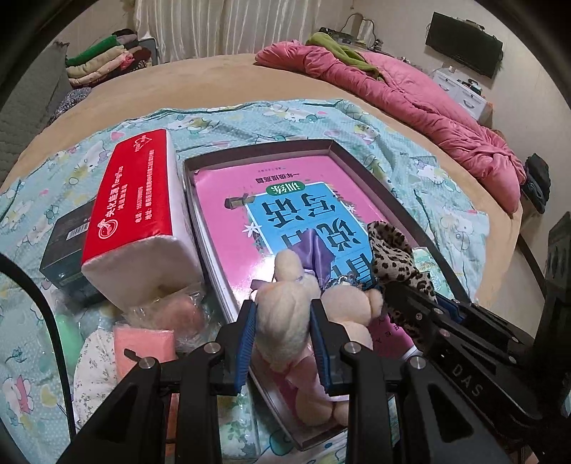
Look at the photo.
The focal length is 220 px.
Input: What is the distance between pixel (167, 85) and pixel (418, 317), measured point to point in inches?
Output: Around 36.1 inches
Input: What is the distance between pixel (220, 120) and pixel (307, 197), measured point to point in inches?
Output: Around 11.0 inches
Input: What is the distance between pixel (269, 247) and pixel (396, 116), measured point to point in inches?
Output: Around 26.5 inches
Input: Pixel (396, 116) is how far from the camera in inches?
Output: Around 21.7 inches
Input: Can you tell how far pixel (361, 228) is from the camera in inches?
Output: Around 9.5 inches
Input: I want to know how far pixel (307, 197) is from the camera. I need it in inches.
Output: Around 10.1 inches
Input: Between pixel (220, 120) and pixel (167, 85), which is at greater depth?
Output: Pixel (167, 85)
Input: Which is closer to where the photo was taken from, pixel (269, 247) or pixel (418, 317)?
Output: Pixel (418, 317)
